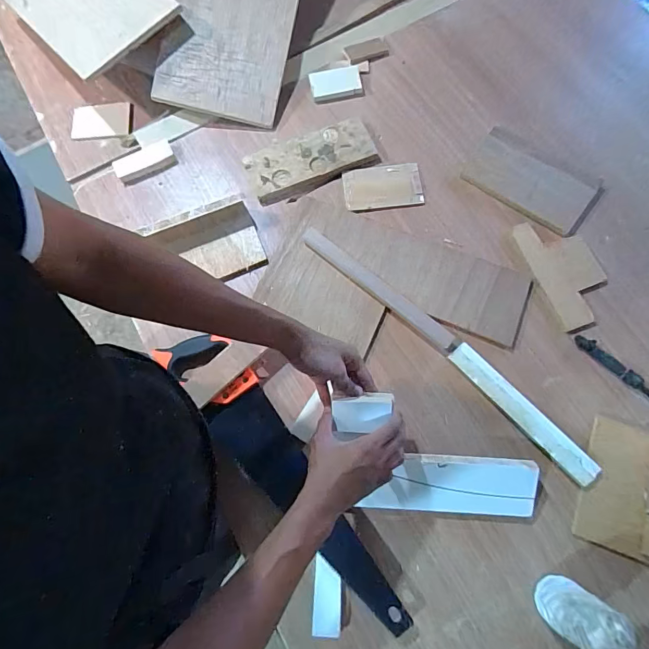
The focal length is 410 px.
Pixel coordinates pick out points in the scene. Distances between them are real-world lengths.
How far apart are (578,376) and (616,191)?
35.6cm

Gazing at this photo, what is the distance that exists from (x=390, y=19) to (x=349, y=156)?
362mm

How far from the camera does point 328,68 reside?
0.816m

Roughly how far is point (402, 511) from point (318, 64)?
84.6 cm

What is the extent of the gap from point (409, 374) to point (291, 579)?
347mm

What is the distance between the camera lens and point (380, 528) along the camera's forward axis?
1.948 ft

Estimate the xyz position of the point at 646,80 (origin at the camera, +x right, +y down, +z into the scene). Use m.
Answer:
(0.633, -0.481, 0.785)

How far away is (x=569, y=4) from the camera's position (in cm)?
83.8

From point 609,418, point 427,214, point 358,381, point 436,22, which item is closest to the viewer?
point 358,381

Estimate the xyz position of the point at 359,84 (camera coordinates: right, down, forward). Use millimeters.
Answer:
(70, -479, 798)

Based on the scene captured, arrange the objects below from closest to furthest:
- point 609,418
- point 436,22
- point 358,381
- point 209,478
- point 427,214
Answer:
point 209,478 → point 358,381 → point 609,418 → point 427,214 → point 436,22

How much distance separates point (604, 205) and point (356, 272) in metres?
0.460

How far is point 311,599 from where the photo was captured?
57.7 centimetres

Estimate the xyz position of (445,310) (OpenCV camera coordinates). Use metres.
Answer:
(0.200, -0.023, 0.670)

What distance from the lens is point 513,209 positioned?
28.06 inches

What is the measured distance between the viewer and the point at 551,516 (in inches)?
23.15

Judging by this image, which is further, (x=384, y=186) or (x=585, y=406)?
(x=384, y=186)

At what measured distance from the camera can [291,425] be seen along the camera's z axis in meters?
0.630

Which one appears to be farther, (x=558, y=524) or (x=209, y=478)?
(x=558, y=524)

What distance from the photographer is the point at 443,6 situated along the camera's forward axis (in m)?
0.854

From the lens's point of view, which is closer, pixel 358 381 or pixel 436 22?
pixel 358 381

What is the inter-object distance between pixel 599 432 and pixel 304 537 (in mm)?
480

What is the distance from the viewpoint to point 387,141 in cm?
77.6
